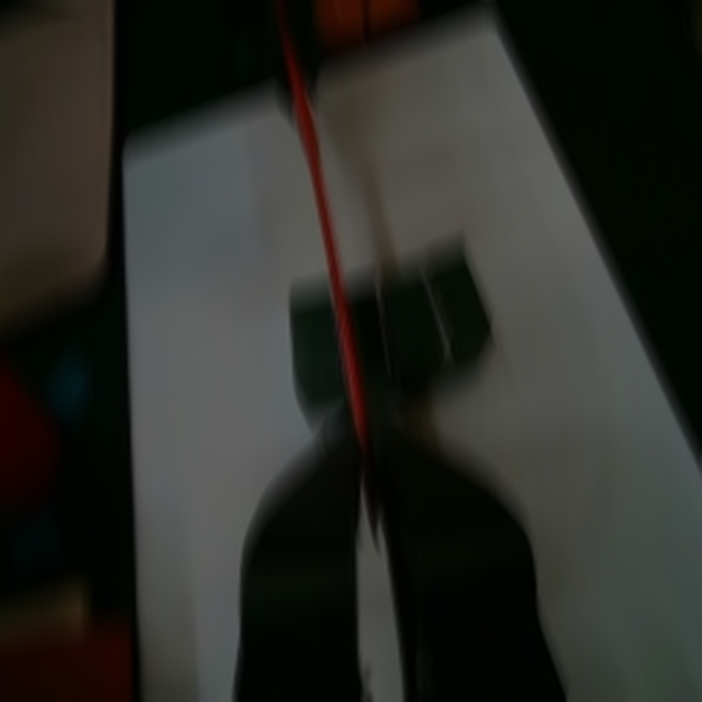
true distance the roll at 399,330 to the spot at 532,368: 6.4 cm
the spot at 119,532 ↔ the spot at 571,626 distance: 18.7 cm
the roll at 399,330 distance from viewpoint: 16.9 cm
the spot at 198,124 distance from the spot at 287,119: 5.8 cm
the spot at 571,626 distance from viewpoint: 15.1 cm
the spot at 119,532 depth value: 18.6 cm
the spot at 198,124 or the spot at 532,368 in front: the spot at 532,368
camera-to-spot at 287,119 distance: 25.7 cm
